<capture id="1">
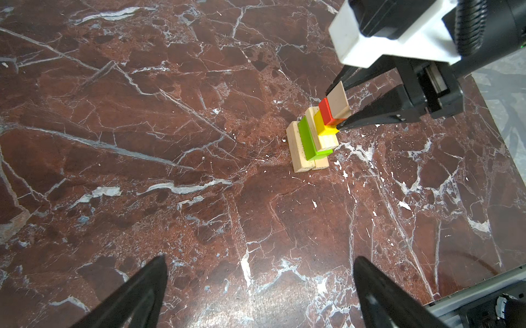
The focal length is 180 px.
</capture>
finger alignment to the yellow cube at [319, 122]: right by 81 millimetres, up by 21 millimetres
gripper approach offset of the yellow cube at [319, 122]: 184 millimetres
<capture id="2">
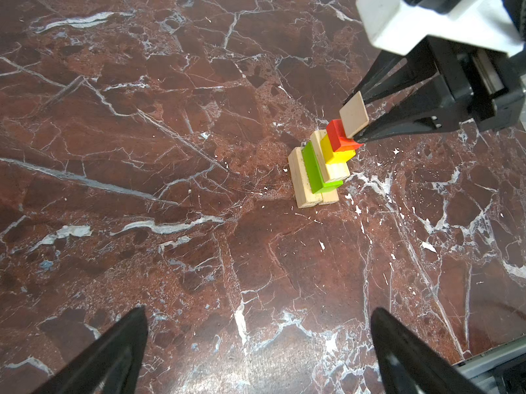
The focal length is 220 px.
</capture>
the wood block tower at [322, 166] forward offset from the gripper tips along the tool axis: 191 millimetres
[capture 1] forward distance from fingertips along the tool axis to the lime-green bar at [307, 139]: 206 millimetres
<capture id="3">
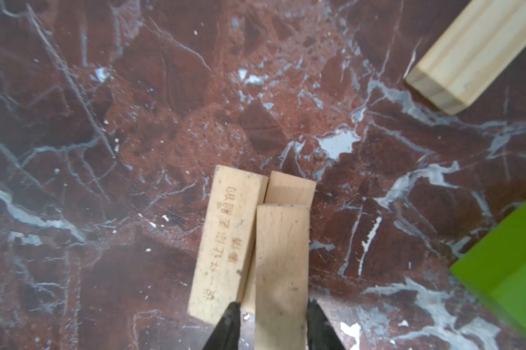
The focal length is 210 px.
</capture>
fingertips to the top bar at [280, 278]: right by 6 millimetres, up by 7 millimetres, forward by 11 millimetres
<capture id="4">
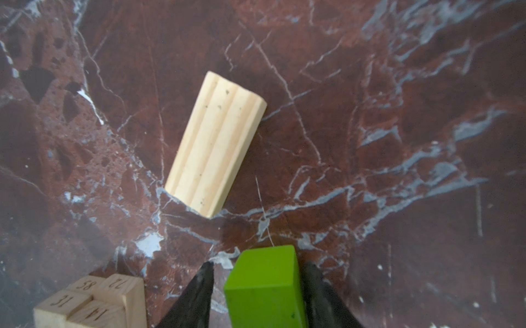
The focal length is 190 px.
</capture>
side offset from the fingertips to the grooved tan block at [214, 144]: left by 18 millimetres
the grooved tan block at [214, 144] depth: 87 millimetres
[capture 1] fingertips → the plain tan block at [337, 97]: 195 millimetres
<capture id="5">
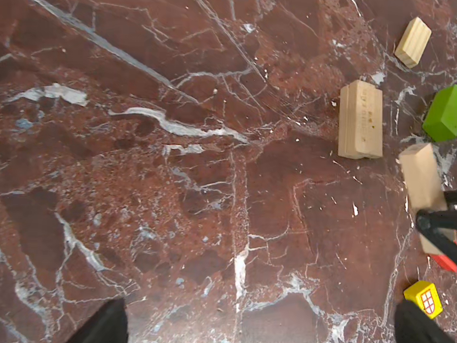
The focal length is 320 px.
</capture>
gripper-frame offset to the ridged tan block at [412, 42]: right by 199 millimetres, up by 5 millimetres, forward by 359 millimetres
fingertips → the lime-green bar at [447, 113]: 385 millimetres
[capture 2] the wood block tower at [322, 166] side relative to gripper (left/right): right
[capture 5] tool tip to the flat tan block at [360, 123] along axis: 249 millimetres
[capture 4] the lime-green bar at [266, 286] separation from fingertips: 21 millimetres
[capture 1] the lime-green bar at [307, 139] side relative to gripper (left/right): right
